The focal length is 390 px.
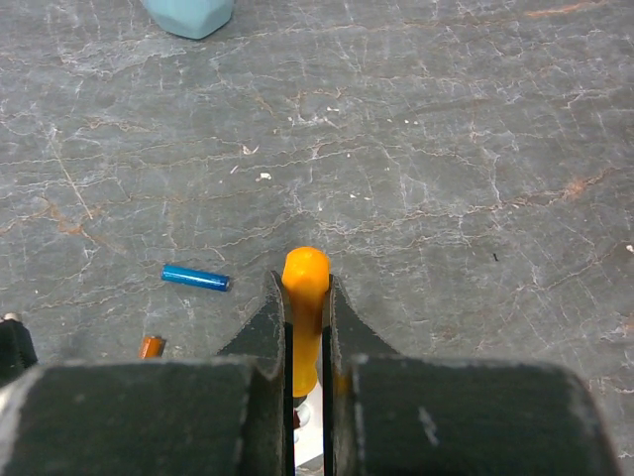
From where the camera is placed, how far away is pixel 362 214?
0.897ft

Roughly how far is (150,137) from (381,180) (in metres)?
0.174

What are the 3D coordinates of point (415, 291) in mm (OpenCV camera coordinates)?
(67, 35, 258)

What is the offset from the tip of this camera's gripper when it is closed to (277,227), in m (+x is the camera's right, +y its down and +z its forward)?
(-0.024, -0.026, 0.118)

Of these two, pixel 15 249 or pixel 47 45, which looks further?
pixel 47 45

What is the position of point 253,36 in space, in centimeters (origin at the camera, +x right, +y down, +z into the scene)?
(-5.2, -16.7, 31.8)

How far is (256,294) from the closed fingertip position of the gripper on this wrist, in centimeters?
11.1

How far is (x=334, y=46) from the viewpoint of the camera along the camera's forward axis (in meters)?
0.319

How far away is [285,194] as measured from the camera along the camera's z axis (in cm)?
27.5

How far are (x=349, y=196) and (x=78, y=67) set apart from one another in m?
0.236

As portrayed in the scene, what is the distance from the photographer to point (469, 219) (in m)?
0.276

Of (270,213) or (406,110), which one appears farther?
(406,110)

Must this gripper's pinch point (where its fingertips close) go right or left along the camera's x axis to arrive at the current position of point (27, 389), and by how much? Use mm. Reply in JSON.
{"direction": "left", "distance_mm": 22}

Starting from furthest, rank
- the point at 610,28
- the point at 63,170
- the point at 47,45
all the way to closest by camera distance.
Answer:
the point at 610,28 > the point at 47,45 > the point at 63,170

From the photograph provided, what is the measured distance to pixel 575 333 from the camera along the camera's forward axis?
254 millimetres

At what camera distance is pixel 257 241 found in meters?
0.264

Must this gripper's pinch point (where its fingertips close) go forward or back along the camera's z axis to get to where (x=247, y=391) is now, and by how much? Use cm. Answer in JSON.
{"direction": "back", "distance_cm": 10.8}

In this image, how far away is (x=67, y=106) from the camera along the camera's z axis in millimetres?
290

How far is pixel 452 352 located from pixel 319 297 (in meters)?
0.157

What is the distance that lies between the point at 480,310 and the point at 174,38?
314mm

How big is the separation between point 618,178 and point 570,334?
0.131 meters

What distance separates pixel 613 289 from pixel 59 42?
0.457 m

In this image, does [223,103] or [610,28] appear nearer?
[223,103]

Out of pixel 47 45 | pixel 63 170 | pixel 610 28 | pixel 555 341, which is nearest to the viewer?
pixel 555 341

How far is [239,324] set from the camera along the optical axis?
24.7cm

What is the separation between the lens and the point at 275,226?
268mm

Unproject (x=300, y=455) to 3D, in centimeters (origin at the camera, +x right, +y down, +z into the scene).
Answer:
(-0.8, 11.8, 20.9)
